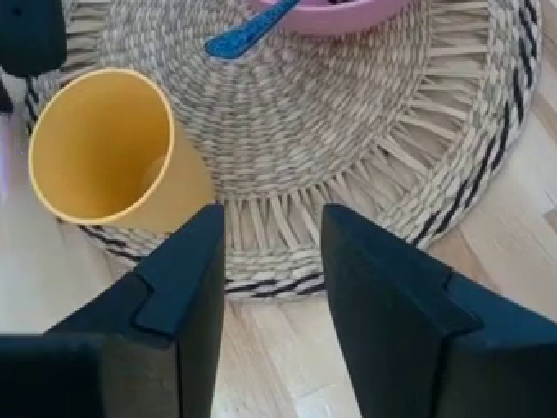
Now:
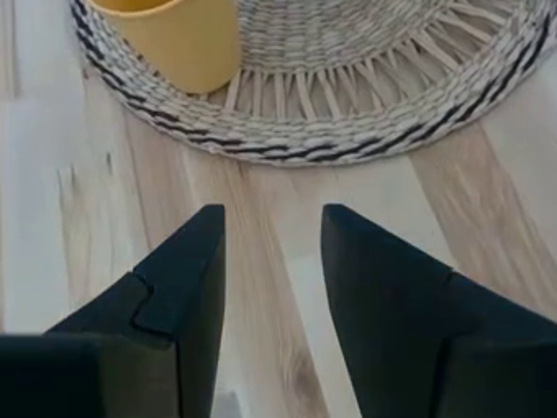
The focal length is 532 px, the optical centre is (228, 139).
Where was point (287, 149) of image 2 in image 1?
[275, 284]
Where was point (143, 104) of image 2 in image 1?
[123, 248]
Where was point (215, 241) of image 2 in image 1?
on the gripper
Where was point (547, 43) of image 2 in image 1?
[511, 134]
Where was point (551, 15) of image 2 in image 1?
[510, 103]
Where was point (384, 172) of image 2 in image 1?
hidden
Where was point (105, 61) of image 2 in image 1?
hidden
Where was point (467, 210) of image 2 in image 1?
hidden
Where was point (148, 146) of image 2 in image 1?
hidden
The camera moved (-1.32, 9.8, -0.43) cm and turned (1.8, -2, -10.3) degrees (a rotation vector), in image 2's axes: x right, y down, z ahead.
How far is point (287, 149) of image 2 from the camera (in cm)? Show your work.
Match in image 1: (275, 284)
Lens distortion: small
Without the rotation = (275, 284) rotated by (-1.8, 2, 10.3) degrees = (266, 310)
Disparity in y = 310 - 149 = 161 px
Pixels from centre = 310 - 139 = 171 px
Depth = (focal length * move down - pixels from centre * move ahead) / disparity = (532 * 9.8 - 171 * (-0.43)) / 161 = (5213.6 - (-73.53)) / 161 = 5287.13 / 161 = 32.8 cm
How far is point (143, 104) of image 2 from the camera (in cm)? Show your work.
Match in image 1: (123, 248)
Lens distortion: small
Without the rotation = (123, 248) rotated by (-1.8, 2, 10.3) degrees = (122, 246)
Disparity in y = 246 - 104 = 142 px
Pixels from centre = 246 - 139 = 107 px
Depth = (focal length * move down - pixels from centre * move ahead) / disparity = (532 * 9.8 - 107 * (-0.43)) / 142 = (5213.6 - (-46.01)) / 142 = 5259.61 / 142 = 37.0 cm
